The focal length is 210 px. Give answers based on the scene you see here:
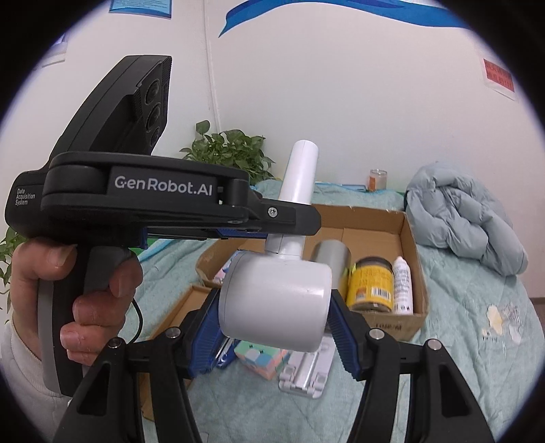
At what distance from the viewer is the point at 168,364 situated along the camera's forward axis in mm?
55

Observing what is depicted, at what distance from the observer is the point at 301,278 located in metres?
0.10

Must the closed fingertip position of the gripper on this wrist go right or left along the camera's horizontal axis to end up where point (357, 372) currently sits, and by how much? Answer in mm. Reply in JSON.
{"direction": "right", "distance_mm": 29}

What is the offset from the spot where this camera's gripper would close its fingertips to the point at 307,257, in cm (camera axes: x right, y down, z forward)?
(8.1, 2.0, 38.2)

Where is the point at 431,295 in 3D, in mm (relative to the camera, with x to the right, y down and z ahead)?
(317, 125, 323)

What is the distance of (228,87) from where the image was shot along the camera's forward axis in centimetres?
95.4

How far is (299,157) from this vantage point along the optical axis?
159 mm

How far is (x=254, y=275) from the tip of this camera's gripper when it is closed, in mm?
31

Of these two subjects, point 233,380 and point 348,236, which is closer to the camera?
point 233,380

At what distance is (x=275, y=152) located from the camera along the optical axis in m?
1.07

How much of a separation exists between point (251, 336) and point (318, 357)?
0.773 feet

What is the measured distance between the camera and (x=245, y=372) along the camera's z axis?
27.5cm

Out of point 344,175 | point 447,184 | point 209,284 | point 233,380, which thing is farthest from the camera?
point 344,175

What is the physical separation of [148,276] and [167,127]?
2.400 feet

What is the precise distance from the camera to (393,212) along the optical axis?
0.51 m

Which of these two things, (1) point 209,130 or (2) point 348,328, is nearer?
(2) point 348,328

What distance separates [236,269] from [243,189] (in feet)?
0.17

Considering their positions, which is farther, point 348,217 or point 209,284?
point 348,217

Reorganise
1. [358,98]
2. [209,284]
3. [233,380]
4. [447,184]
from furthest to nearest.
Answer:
[358,98]
[447,184]
[209,284]
[233,380]

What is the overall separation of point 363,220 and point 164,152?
2.951ft

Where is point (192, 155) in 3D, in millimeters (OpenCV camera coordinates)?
(-418, -401, 949)

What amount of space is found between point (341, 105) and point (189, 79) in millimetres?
795

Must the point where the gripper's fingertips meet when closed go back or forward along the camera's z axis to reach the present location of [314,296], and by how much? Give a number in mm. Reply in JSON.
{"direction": "back", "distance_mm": 31}

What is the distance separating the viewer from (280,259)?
4.55 inches

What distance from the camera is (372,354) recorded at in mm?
63

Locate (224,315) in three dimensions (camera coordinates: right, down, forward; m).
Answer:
(-0.026, 0.042, 0.100)

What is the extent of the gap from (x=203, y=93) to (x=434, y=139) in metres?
1.24
